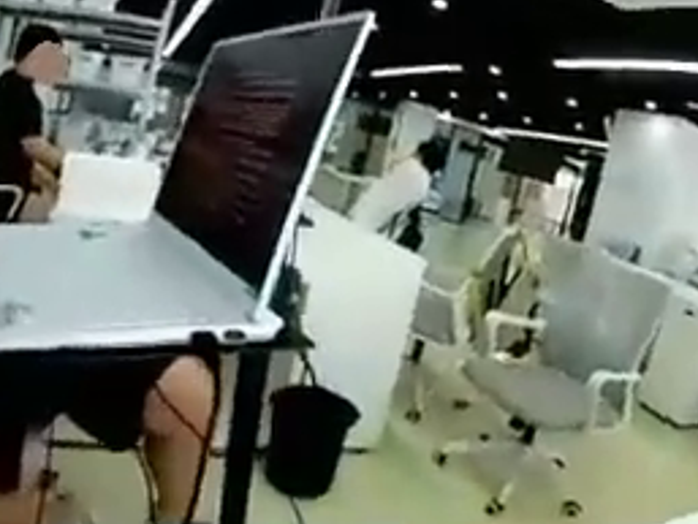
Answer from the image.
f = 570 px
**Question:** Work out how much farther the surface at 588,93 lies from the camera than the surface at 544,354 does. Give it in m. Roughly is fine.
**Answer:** roughly 2.7 metres

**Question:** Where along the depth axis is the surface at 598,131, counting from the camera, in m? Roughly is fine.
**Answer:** roughly 5.1 metres

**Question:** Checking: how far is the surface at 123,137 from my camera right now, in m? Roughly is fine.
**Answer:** roughly 4.2 metres

